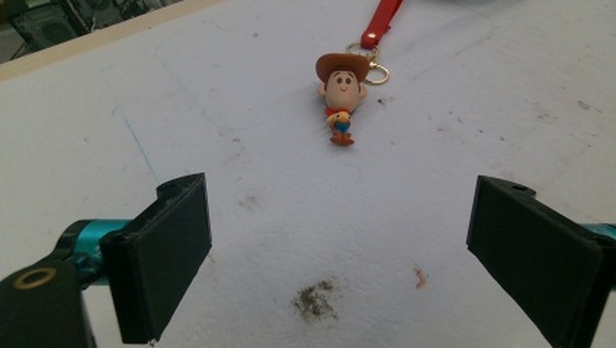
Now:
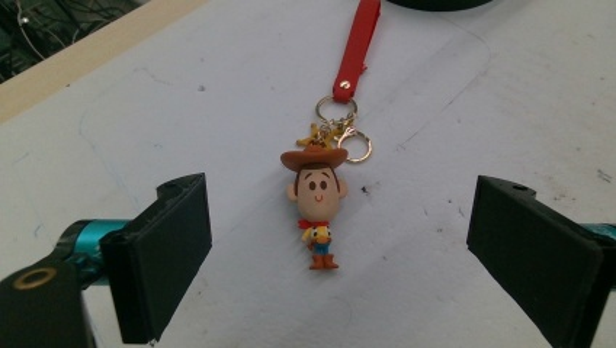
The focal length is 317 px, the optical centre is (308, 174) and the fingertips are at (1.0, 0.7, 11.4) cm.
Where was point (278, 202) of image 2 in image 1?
[308, 104]
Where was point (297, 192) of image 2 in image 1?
[326, 88]
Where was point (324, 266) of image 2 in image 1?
[342, 140]
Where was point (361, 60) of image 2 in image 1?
[386, 22]
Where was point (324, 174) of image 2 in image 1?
[350, 75]
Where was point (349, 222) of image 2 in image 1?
[366, 119]
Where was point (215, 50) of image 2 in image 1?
[269, 13]
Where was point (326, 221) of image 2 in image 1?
[347, 108]
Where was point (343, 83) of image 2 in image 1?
[370, 34]
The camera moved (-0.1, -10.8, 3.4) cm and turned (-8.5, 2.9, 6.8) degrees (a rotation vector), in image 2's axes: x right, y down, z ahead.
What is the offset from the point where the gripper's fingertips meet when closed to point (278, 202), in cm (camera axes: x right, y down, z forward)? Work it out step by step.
Match in image 1: (308, 104)
Lens distortion: small
With the camera's turn undone = (308, 104) rotated by (8.5, -2.9, -6.8) degrees = (280, 54)
Parallax in y = 54 − 202 = -148 px
Pixels from centre = 54 − 174 = -120 px
Depth = (focal length × move down − pixels from centre × move ahead) ÷ parallax = (317 × (-10.8) − (-120) × 3.4) ÷ (-148) = (-3423.6 − (-408)) ÷ (-148) = -3015.6 ÷ (-148) = 20.4 cm
Right of the camera = (x − centre x) × depth ÷ focal length = (278 − 308) × 20.4 ÷ 317 = -1.9 cm
Down from the camera = (y − centre y) × depth ÷ focal length = (202 − 174) × 20.4 ÷ 317 = 1.8 cm
From the fingertips = (right, down, depth) − fingertips = (-1.9, 1.8, 20.4) − (1.0, 0.7, 11.4) = (-2.9, 1.1, 9.0) cm
If I closed now, would that point be between the fingertips? no
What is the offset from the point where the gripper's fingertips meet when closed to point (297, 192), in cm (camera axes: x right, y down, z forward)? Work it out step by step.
Match in image 1: (326, 88)
Lens distortion: small
With the camera's turn undone = (326, 88) rotated by (8.5, -2.9, -6.8) degrees = (297, 35)
Parallax in y = 35 − 192 = -157 px
Pixels from centre = 35 − 174 = -139 px
Depth = (focal length × move down − pixels from centre × move ahead) ÷ parallax = (317 × (-10.8) − (-139) × 3.4) ÷ (-157) = (-3423.6 − (-472.6)) ÷ (-157) = -2951 ÷ (-157) = 18.8 cm
Right of the camera = (x − centre x) × depth ÷ focal length = (297 − 308) × 18.8 ÷ 317 = -0.7 cm
Down from the camera = (y − centre y) × depth ÷ focal length = (192 − 174) × 18.8 ÷ 317 = 1.1 cm
From the fingertips = (right, down, depth) − fingertips = (-0.7, 1.1, 18.8) − (1.0, 0.7, 11.4) = (-1.7, 0.4, 7.4) cm
If I closed now, would that point be between the fingertips? no
